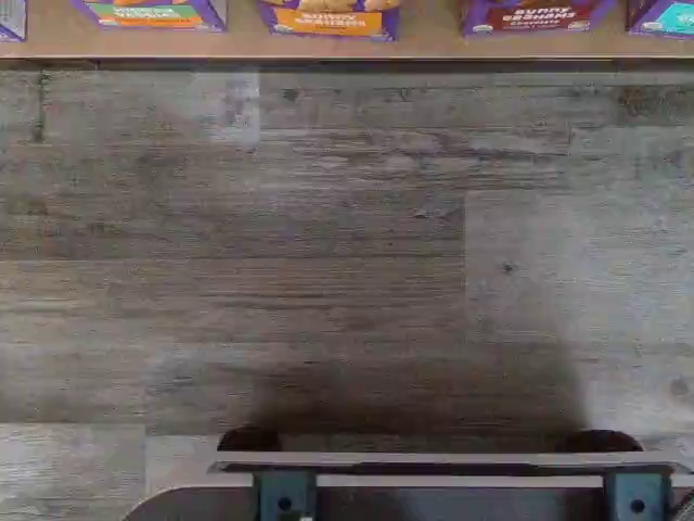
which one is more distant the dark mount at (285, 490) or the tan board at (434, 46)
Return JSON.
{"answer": "tan board"}
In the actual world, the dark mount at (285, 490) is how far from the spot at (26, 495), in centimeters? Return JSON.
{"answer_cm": 48.0}
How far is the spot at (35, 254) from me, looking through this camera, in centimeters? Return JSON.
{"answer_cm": 80.3}
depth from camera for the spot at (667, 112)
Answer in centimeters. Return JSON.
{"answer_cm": 78.3}
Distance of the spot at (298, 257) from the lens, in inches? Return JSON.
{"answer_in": 31.3}
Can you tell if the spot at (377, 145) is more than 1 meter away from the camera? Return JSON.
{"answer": false}
